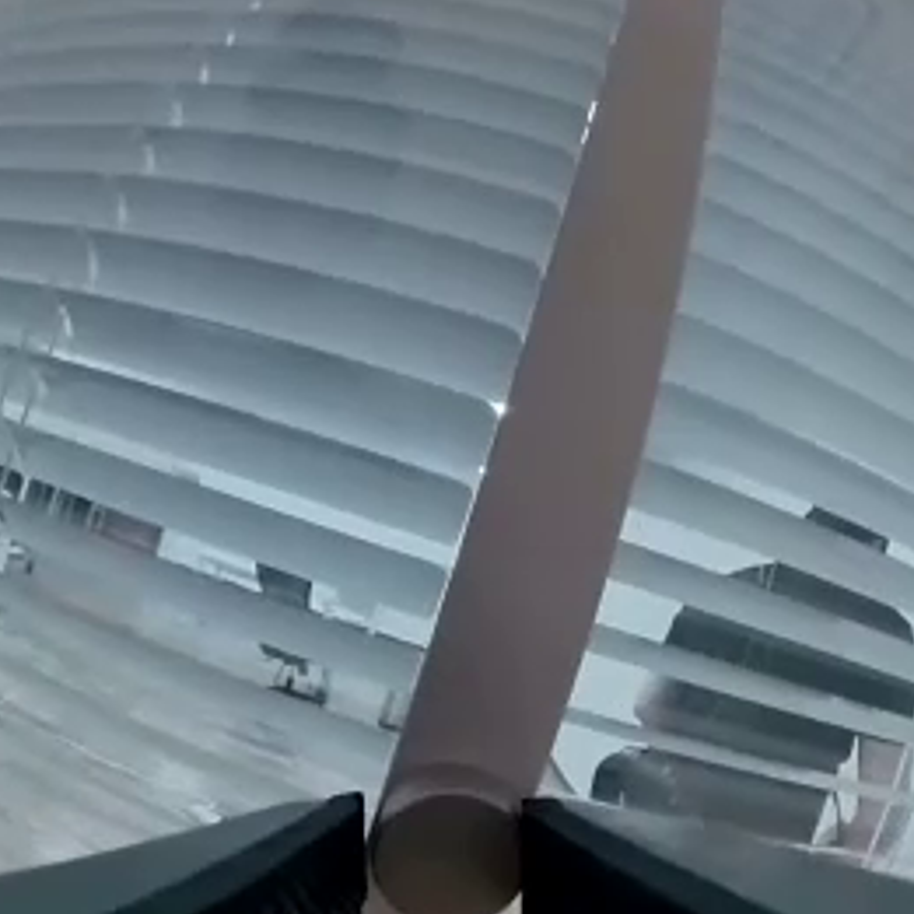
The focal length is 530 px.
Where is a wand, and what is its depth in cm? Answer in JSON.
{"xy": [530, 478], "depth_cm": 12.4}
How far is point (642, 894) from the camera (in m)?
0.067
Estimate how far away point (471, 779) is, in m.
0.113
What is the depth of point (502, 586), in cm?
12.3
